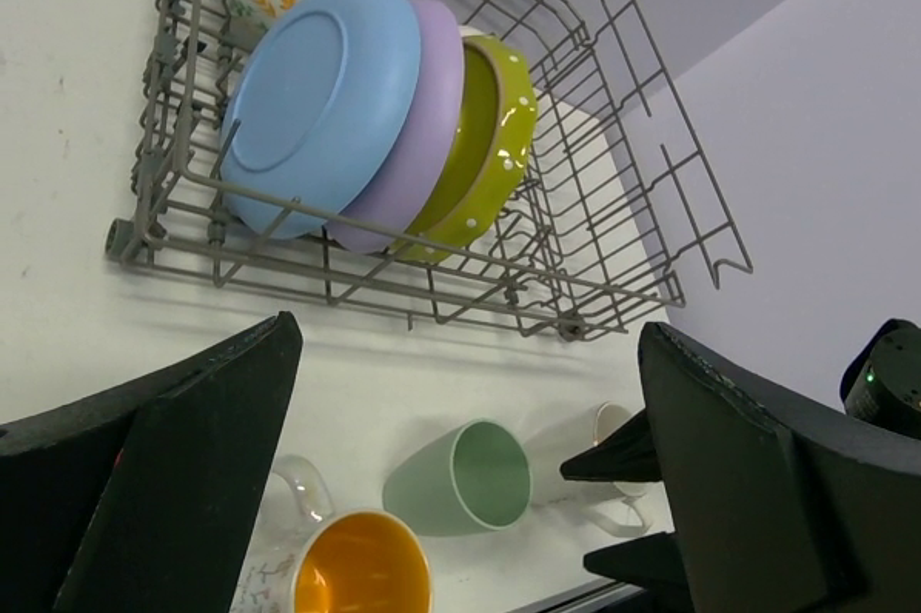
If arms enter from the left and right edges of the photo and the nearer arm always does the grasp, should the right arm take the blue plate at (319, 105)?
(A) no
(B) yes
A
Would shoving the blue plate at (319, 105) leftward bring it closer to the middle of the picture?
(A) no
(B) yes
A
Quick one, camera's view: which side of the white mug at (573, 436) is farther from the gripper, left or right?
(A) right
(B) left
A
